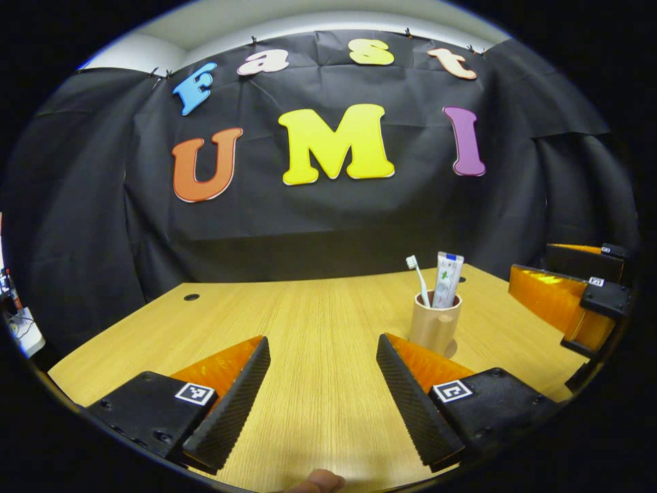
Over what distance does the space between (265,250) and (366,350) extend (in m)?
0.405

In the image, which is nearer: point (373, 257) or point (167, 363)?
point (167, 363)

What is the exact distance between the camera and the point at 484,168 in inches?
21.60

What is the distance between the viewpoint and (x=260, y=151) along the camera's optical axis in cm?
52.0

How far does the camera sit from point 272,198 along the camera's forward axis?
0.540m

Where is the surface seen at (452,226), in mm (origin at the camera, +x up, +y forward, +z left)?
(71, 576, -370)

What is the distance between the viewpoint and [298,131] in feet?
1.696

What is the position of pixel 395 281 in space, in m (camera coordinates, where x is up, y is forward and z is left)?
(-0.099, 0.523, -0.169)

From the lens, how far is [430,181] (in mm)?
560

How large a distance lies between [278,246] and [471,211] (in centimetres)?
58.5

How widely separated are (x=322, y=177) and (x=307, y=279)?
31.1cm

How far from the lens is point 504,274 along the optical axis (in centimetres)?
55.9

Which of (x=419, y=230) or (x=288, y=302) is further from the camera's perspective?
(x=419, y=230)

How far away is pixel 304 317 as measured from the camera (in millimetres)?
359

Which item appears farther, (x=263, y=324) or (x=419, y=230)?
(x=419, y=230)

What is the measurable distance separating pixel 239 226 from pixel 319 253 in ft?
0.758

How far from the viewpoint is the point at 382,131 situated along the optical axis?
535 millimetres
